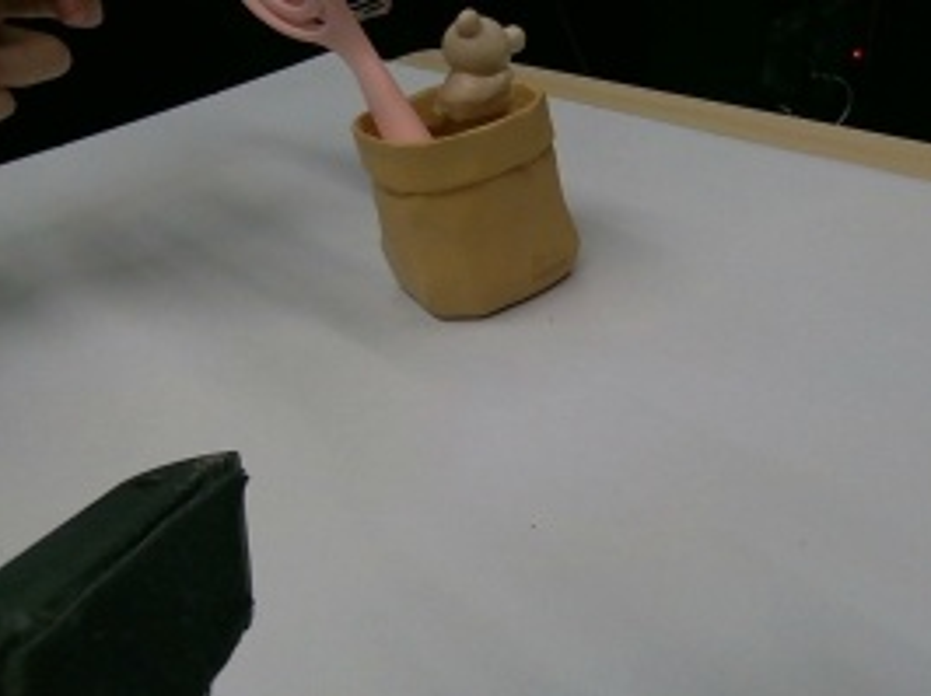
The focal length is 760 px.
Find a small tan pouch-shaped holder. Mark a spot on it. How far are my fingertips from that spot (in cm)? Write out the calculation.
Where the fingertips would meet: at (601, 463), depth ≈ 11.2 cm
Small tan pouch-shaped holder: at (467, 190), depth ≈ 28.5 cm
Ahead = object depth - fingertip depth = 28.5 - 11.2 = 17.3 cm
Right of the fingertips ≈ -3.6 cm
Down from the fingertips ≈ -9.2 cm
Distance = √(ahead² + right² + down²) = √(17.3² + (-3.6)² + (-9.2)²) = 19.9 cm
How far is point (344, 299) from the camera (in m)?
0.346
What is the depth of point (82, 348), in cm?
33.8
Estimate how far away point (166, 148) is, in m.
0.528
